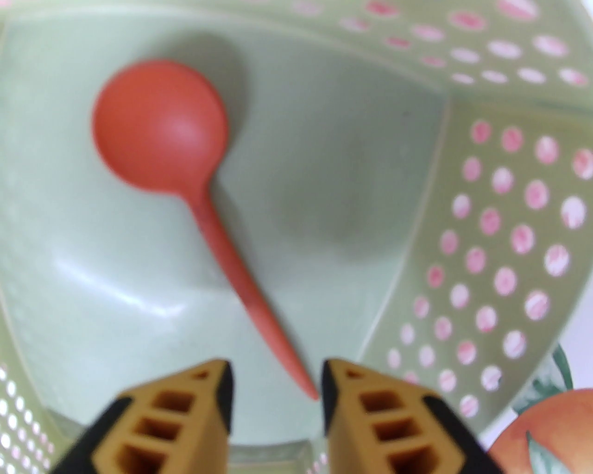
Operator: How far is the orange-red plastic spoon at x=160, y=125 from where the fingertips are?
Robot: 86 mm.
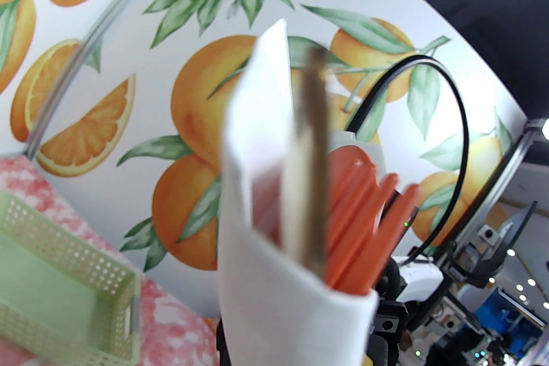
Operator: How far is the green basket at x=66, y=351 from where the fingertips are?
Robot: 350 mm.
